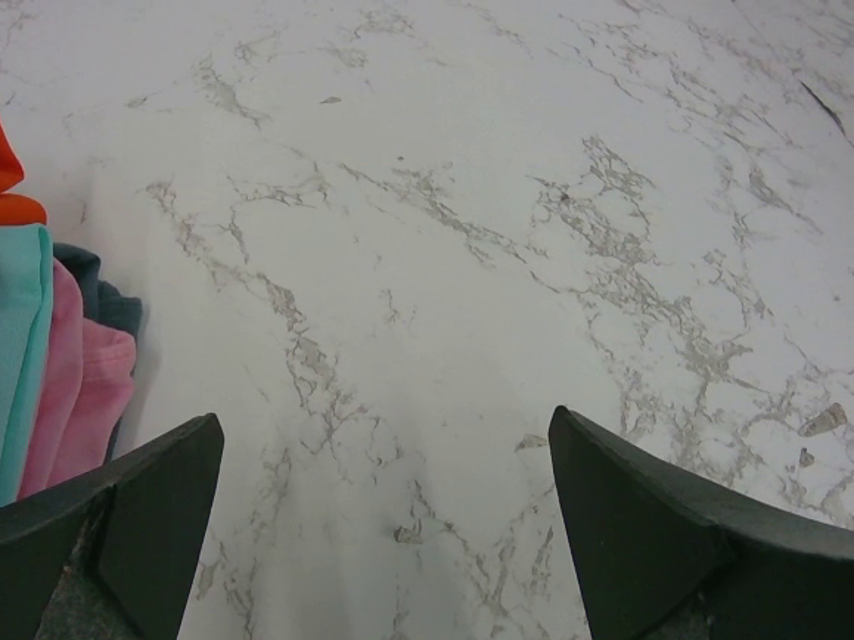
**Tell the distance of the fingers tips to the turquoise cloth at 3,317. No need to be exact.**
12 cm

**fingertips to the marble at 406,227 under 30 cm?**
yes

